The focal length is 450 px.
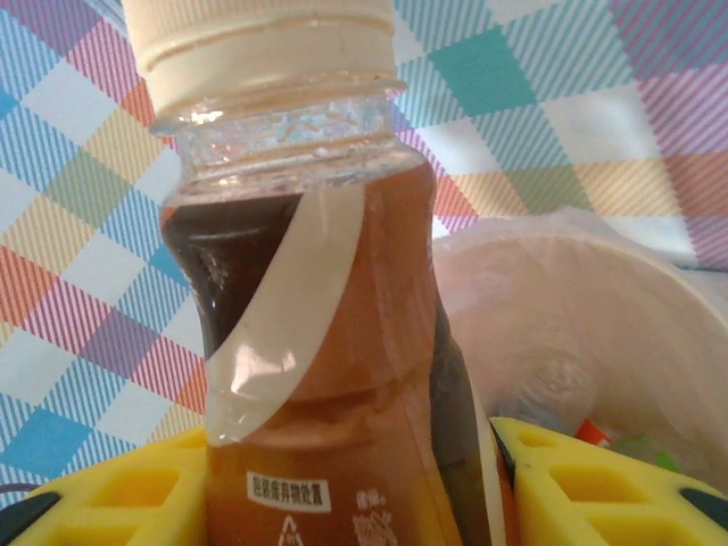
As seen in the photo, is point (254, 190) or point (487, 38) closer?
point (254, 190)

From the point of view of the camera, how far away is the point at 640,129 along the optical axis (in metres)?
0.401

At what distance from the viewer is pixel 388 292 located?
0.202ft

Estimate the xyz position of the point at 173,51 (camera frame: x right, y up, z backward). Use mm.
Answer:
(-26, 31, -62)

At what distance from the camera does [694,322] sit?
0.216 meters

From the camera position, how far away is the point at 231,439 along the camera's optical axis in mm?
63

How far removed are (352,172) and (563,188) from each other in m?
0.525

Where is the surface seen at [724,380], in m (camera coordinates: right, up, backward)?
(0.185, -0.054, -0.224)

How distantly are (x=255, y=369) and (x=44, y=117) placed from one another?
734mm

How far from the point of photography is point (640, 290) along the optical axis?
0.797 feet

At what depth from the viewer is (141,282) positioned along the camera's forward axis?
0.720 m

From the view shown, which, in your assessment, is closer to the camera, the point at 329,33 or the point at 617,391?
the point at 329,33

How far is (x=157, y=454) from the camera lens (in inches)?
2.93

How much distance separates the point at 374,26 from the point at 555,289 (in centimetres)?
27.1

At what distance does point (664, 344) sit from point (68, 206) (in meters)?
0.729

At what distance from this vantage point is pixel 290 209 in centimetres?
5.8

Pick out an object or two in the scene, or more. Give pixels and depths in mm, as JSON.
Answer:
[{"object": "bottle", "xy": [331, 342], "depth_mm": 59}, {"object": "bin", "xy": [592, 308], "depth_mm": 297}]

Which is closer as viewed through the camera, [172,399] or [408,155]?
[408,155]
